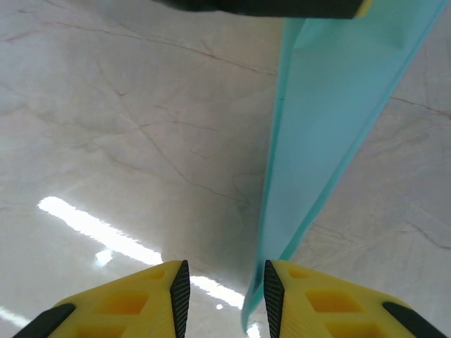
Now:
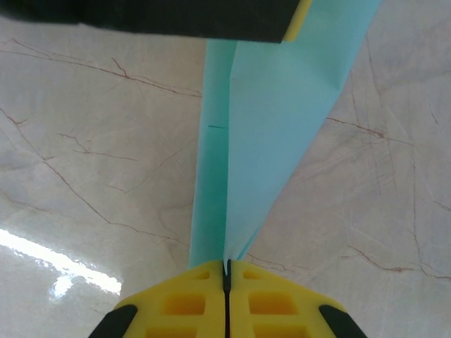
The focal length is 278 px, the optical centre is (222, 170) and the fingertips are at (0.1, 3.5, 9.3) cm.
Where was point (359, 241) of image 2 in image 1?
[419, 218]
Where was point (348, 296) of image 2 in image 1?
[402, 269]
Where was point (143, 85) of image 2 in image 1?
[226, 64]
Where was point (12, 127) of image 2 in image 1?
[116, 98]
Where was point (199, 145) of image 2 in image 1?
[273, 120]
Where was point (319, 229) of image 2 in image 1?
[379, 203]
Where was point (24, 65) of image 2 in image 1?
[128, 45]
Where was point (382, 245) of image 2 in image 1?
[442, 224]
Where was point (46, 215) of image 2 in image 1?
[139, 174]
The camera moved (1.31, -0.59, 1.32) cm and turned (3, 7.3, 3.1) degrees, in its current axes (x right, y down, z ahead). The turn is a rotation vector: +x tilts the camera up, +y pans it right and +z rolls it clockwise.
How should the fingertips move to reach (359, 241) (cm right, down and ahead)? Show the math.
Same point in image 1: (419, 218)
Lens distortion: small
Corrected for the turn = (419, 218) rotated by (-3, -7.3, -3.1) degrees = (374, 220)
Disparity in y = 220 - 241 = -21 px
Pixels from centre = 220 - 170 = 50 px
Depth = (focal length · move down - pixels from centre · move ahead) / disparity = (278 · (-0.59) - 50 · 1.32) / (-21) = (-164.02 - 66) / (-21) = -230.02 / (-21) = 11.0 cm
Right of the camera = (x - centre x) · depth / focal length = (359 - 222) · 11.0 / 278 = 5.4 cm
Down from the camera = (y - centre y) · depth / focal length = (241 - 170) · 11.0 / 278 = 2.8 cm
Offset = (right, down, depth) - fingertips = (5.4, 2.8, 11.0) - (0.1, 3.5, 9.3) = (5.3, -0.7, 1.7) cm
Would the fingertips close on that exact spot? no
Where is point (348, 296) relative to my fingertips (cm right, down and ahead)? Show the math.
Same point in image 1: (402, 269)
Lens distortion: small
Corrected for the turn = (402, 269) rotated by (-3, -7.3, -3.1) degrees = (363, 269)
Disparity in y = 269 - 296 = -27 px
Pixels from centre = 269 - 170 = 99 px
Depth = (focal length · move down - pixels from centre · move ahead) / disparity = (278 · (-0.59) - 99 · 1.32) / (-27) = (-164.02 - 130.68) / (-27) = -294.7 / (-27) = 10.9 cm
Right of the camera = (x - centre x) · depth / focal length = (348 - 222) · 10.9 / 278 = 4.9 cm
Down from the camera = (y - centre y) · depth / focal length = (296 - 170) · 10.9 / 278 = 4.9 cm
Offset = (right, down, depth) - fingertips = (4.9, 4.9, 10.9) - (0.1, 3.5, 9.3) = (4.8, 1.4, 1.6) cm
Would the fingertips close on that exact spot? no
